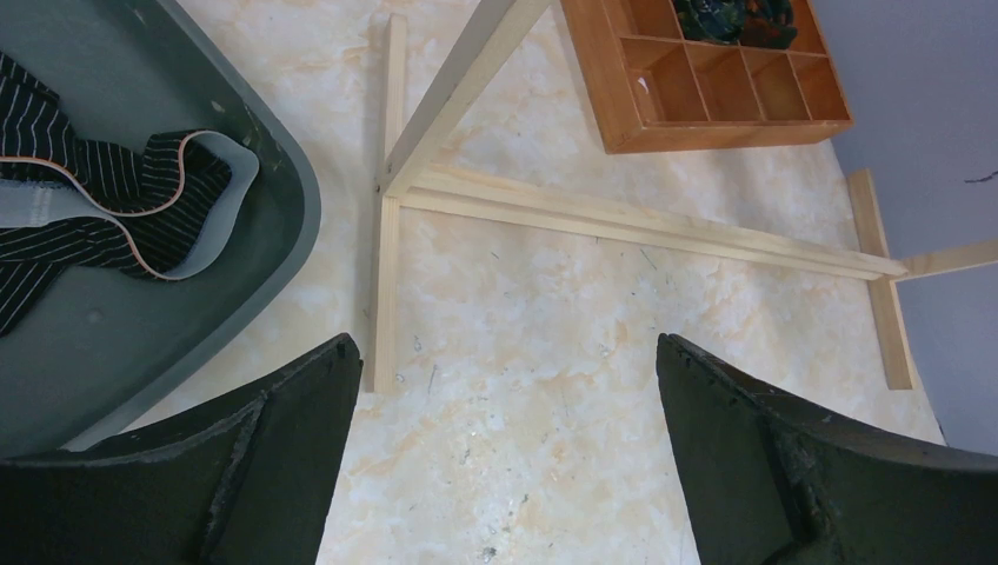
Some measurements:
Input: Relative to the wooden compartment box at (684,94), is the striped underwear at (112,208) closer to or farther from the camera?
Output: Closer.
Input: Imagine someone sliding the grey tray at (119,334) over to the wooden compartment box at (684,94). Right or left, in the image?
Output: Right.
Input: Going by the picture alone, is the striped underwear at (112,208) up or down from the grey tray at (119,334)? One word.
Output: Up.
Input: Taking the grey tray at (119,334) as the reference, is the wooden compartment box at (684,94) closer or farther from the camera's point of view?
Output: Farther.
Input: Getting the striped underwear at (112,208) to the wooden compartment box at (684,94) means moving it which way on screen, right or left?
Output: Right.
